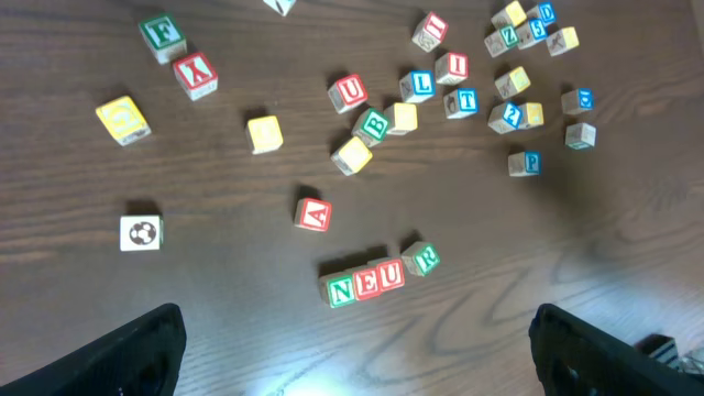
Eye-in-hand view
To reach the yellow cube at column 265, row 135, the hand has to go left.
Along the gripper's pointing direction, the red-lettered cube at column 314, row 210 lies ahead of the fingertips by 26.0cm.
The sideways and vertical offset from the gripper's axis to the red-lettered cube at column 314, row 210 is 4.2cm to the left and 10.4cm down.
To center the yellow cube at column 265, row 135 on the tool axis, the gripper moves 9.0cm to the left and 3.0cm down.
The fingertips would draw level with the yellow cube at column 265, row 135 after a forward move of 28.1cm.
